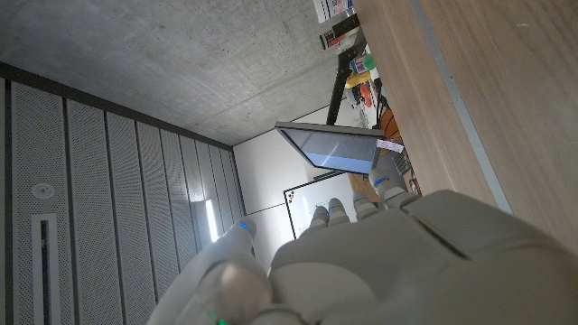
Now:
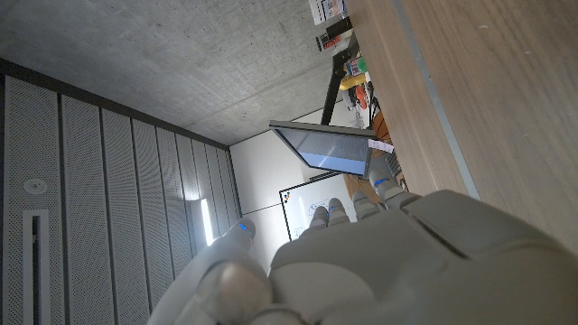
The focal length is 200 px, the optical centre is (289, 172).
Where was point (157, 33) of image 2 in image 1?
[160, 35]
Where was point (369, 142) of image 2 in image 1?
[378, 142]
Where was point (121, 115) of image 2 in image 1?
[125, 118]
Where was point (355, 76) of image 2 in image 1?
[360, 74]
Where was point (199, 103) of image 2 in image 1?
[202, 104]
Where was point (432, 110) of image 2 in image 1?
[453, 112]
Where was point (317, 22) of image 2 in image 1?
[321, 20]
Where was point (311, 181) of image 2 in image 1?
[315, 180]
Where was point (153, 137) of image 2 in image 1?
[158, 139]
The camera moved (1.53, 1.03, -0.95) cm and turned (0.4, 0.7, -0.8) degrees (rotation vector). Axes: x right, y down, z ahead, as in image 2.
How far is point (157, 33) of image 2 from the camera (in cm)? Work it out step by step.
In image 1: (160, 35)
Lens distortion: small, but non-square pixels can throw off triangulation
Depth ≈ 106.7 cm
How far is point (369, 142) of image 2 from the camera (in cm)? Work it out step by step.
In image 1: (378, 142)
Lens distortion: small
Without the rotation = (378, 142) rotated by (-0.4, -0.7, 0.8) degrees = (375, 145)
Disparity in x = 375 - 369 = 6 px, too small to triangulate
Depth ≈ 67.0 cm
